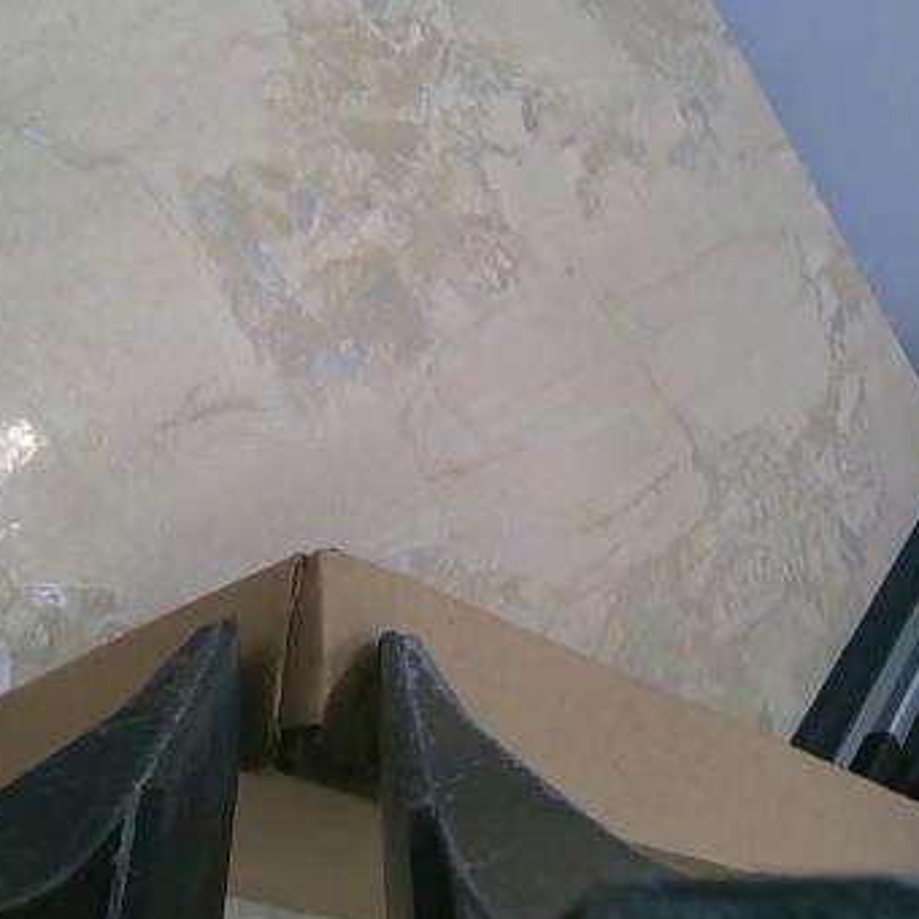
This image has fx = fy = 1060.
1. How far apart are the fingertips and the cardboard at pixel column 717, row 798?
approx 8.1 cm
